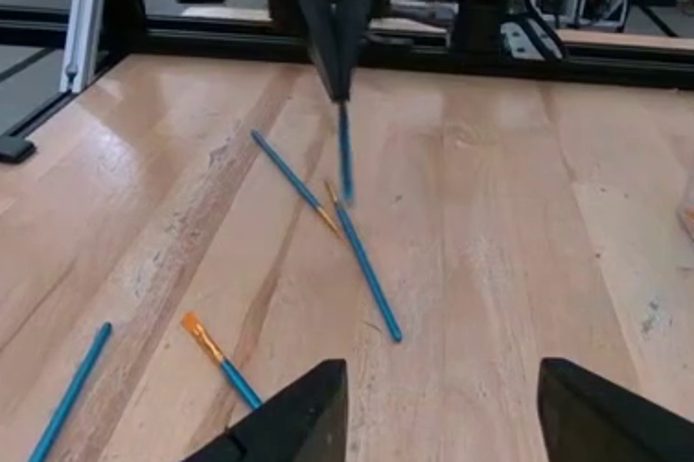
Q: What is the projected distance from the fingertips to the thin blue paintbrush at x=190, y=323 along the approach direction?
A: 18.1 cm.
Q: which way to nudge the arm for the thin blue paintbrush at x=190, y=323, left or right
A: Left.
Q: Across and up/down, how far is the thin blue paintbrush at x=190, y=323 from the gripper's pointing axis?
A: Left: 11.1 cm and down: 7.2 cm.
